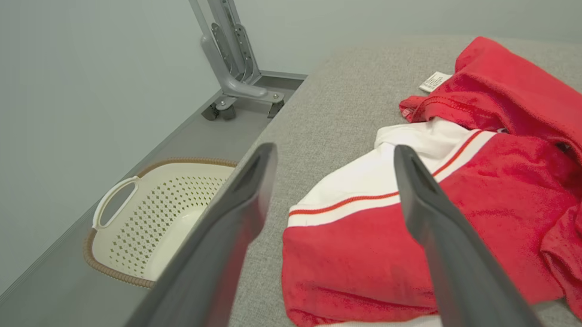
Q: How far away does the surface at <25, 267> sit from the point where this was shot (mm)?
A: about 632 mm
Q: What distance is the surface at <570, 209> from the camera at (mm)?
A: about 142 mm
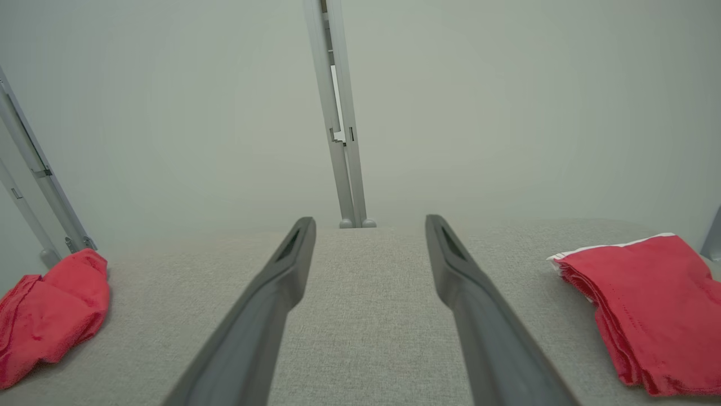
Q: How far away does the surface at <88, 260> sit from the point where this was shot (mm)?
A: about 414 mm
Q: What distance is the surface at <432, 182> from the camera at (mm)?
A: about 730 mm
